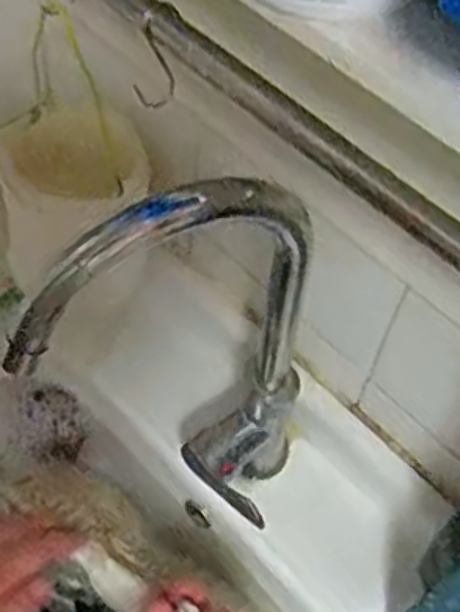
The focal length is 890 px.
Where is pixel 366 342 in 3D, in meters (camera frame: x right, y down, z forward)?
(0.101, 0.028, 0.669)

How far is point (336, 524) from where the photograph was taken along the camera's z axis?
719mm

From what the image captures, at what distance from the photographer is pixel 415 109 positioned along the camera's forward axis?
38.4 centimetres

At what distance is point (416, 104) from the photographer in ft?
1.251

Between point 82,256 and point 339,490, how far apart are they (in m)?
0.379

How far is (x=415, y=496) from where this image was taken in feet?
2.241

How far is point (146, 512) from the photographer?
799 millimetres

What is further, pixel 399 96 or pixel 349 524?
pixel 349 524

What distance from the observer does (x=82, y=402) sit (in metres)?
0.803

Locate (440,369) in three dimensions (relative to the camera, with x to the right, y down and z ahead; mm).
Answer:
(146, 45, 633)

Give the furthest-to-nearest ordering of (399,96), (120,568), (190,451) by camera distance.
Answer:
1. (120,568)
2. (190,451)
3. (399,96)

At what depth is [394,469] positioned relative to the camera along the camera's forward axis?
0.696 m

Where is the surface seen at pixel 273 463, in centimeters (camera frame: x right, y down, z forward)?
(3.6, 12.9, 72.6)

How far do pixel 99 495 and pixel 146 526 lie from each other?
51 mm

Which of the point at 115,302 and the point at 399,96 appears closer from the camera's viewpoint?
the point at 399,96

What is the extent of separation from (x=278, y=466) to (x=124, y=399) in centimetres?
15.7

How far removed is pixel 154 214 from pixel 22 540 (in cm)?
23.9

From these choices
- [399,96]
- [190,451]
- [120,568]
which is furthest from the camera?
[120,568]

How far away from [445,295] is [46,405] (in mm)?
377

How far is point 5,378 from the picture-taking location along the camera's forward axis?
30.93 inches

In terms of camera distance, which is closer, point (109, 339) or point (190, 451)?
point (190, 451)

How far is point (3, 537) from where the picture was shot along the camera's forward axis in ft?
1.749
